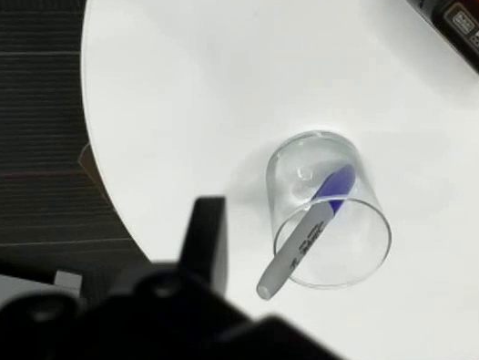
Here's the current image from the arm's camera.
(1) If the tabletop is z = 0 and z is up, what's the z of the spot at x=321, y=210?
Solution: approx. 6.2 centimetres
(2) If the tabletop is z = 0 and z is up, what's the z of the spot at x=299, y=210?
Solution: approx. 5.5 centimetres
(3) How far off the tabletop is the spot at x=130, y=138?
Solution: approx. 0.0 centimetres
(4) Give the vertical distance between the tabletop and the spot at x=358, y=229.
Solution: approx. 7.7 centimetres
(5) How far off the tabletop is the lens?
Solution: approx. 42.5 centimetres
